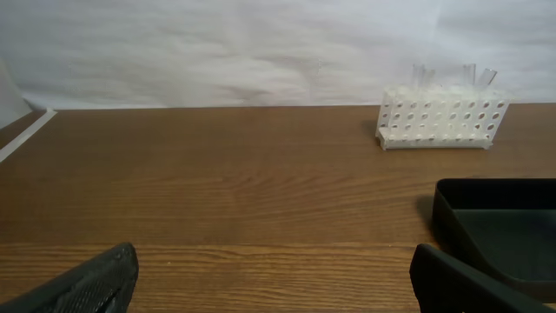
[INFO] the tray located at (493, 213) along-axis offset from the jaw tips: 218 mm
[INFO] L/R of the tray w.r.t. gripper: right
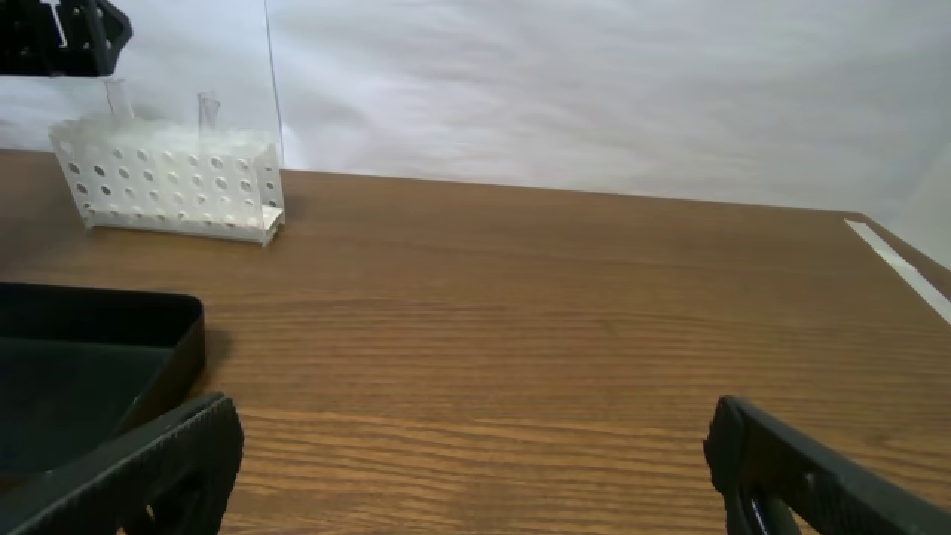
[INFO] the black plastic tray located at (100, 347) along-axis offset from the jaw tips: 192 mm
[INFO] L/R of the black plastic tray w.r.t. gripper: left
